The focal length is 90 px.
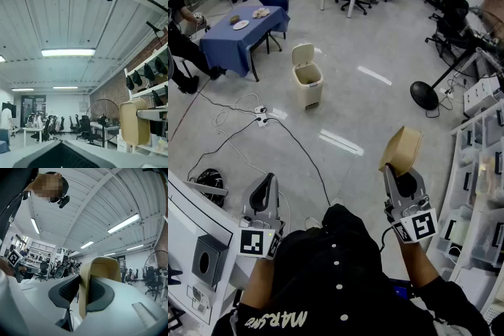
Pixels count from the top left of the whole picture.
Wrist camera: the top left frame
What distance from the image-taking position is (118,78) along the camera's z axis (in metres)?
3.300

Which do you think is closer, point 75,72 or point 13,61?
point 13,61

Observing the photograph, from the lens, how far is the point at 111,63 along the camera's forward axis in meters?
3.135

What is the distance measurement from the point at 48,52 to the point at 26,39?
26.30 inches

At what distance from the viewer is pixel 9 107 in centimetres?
322.9

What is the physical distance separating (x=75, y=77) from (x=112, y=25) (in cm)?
276.3

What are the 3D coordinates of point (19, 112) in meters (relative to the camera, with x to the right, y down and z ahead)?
(-3.839, 1.717, 4.436)

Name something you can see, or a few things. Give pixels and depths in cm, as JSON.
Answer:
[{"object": "container", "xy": [134, 121], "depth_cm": 28.4}]

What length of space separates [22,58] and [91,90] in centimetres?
421.3

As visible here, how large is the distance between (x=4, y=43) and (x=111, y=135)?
14.891ft

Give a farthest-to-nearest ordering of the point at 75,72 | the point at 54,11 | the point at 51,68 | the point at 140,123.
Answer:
1. the point at 75,72
2. the point at 51,68
3. the point at 54,11
4. the point at 140,123

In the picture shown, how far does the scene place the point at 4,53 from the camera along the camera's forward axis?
1956 millimetres

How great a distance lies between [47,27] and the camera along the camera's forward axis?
1.671 m

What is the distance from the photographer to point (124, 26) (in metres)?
1.900

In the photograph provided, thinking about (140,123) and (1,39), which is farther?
(1,39)

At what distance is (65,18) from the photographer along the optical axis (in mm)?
1588

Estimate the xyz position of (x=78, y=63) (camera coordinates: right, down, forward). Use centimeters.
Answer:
(-14.6, -63.0, 285.7)

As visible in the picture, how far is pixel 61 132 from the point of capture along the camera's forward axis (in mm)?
4906
